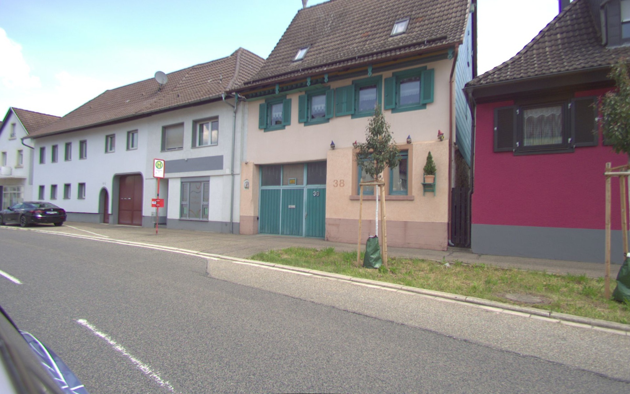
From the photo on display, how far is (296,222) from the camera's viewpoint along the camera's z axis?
1308 centimetres

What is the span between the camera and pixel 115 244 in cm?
1110

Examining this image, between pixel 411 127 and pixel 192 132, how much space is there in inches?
417

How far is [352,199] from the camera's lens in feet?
37.0

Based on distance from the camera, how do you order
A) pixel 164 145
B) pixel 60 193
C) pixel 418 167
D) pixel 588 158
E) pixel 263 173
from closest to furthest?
pixel 588 158
pixel 418 167
pixel 263 173
pixel 164 145
pixel 60 193

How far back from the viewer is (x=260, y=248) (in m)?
9.58

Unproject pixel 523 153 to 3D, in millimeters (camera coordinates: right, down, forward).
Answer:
(5631, -1084, 8632)

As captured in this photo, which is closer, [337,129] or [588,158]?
[588,158]

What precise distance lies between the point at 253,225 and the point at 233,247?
4.10 m

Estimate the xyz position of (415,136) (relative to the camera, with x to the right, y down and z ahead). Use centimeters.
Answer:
(334, -183, 1042)

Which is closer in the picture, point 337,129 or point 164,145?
point 337,129

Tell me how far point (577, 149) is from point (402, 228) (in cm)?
480

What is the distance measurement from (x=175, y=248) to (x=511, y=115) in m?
10.2

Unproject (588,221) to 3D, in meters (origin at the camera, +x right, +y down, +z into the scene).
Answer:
(6.69, 0.60, 7.86)

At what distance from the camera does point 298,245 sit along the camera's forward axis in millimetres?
10255

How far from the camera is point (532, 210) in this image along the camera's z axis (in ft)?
27.8

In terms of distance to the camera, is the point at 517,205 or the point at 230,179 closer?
the point at 517,205

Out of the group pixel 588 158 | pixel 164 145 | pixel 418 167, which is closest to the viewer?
pixel 588 158

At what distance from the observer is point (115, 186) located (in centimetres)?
1987

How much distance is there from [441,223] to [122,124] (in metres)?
18.5

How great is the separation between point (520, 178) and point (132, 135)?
19.5 m

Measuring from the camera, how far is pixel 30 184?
2564cm

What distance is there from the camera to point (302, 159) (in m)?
12.7
